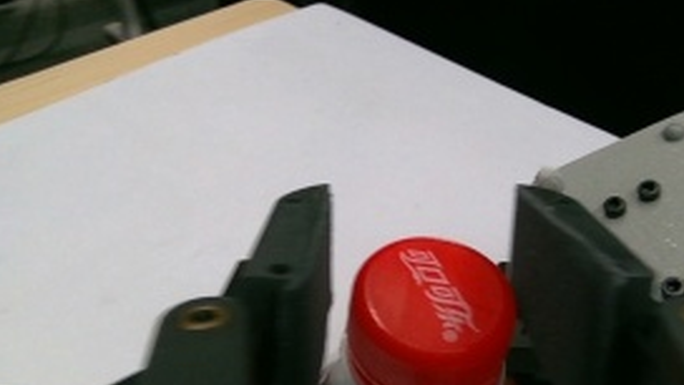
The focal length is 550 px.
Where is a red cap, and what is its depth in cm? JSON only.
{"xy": [431, 320], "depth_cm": 9.0}
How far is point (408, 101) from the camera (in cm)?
50.0
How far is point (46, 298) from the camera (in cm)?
32.7
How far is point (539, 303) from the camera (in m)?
0.094
